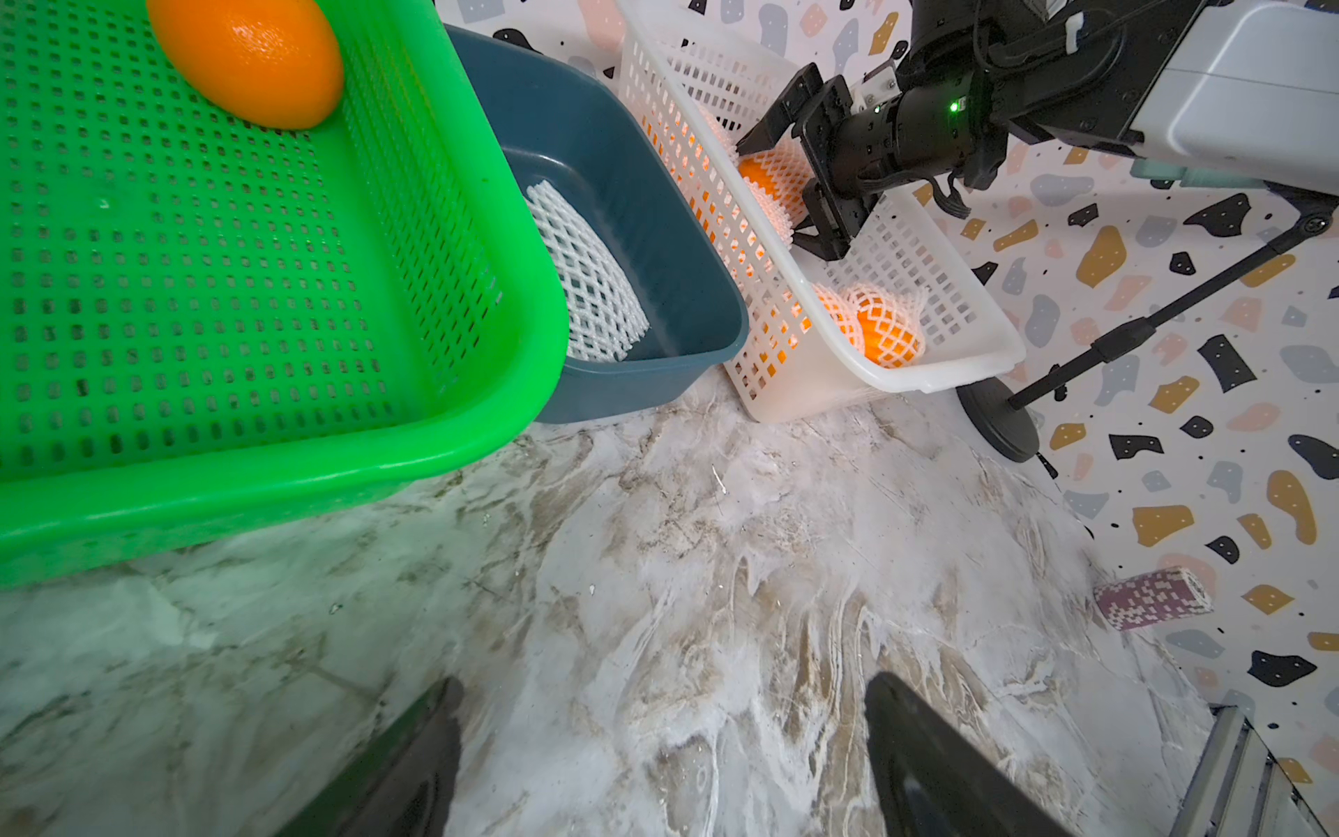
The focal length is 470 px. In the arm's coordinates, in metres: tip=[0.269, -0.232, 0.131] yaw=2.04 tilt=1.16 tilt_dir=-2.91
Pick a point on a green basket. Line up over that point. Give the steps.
Green basket: at (286, 309)
Going straight down, the gripper lands at: (517, 750)
Gap right in the image: about -0.135 m
Gap up in the image: about 0.156 m
Image right, in the arm's axes = (cos(yaw), sin(yaw)) = (cos(2.04), sin(2.04)) = (-0.452, 0.892)
Image up, in the arm's axes = (-sin(yaw), cos(yaw)) = (-0.892, -0.452)
Move = gap right * image right + gap up * image up = -0.135 * (-0.452, 0.892) + 0.156 * (-0.892, -0.452) = (-0.078, -0.191) m
Target = tip + move = (0.269, -0.232) + (-0.078, -0.191) = (0.191, -0.423) m
Length of the move = sqrt((-0.078)^2 + (-0.191)^2) = 0.206 m
Lined up already (within 0.02 m)? 0.206 >= 0.02, so no
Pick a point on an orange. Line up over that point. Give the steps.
Orange: at (253, 54)
Going straight down, the gripper lands at: (517, 750)
Gap right in the image: about -0.182 m
Gap up in the image: about 0.255 m
Image right, in the arm's axes = (cos(yaw), sin(yaw)) = (cos(2.04), sin(2.04)) = (-0.452, 0.892)
Image up, in the arm's axes = (-sin(yaw), cos(yaw)) = (-0.892, -0.452)
Move = gap right * image right + gap up * image up = -0.182 * (-0.452, 0.892) + 0.255 * (-0.892, -0.452) = (-0.145, -0.278) m
Target = tip + move = (0.269, -0.232) + (-0.145, -0.278) = (0.124, -0.510) m
Length of the move = sqrt((-0.145)^2 + (-0.278)^2) = 0.314 m
Lined up already (within 0.02 m)? 0.314 >= 0.02, so no
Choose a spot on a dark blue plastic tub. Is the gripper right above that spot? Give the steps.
Dark blue plastic tub: at (565, 129)
Going straight down, the gripper lands at: (517, 750)
Gap right in the image: about -0.039 m, ignoring height (the point only appears right of the landing spot because of the viewpoint)
Gap up in the image: about 0.357 m
Image right, in the arm's axes = (cos(yaw), sin(yaw)) = (cos(2.04), sin(2.04)) = (-0.452, 0.892)
Image up, in the arm's axes = (-sin(yaw), cos(yaw)) = (-0.892, -0.452)
Move = gap right * image right + gap up * image up = -0.039 * (-0.452, 0.892) + 0.357 * (-0.892, -0.452) = (-0.301, -0.196) m
Target = tip + move = (0.269, -0.232) + (-0.301, -0.196) = (-0.032, -0.428) m
Length of the move = sqrt((-0.301)^2 + (-0.196)^2) = 0.359 m
Lined up (within 0.02 m)? 0.359 >= 0.02, so no
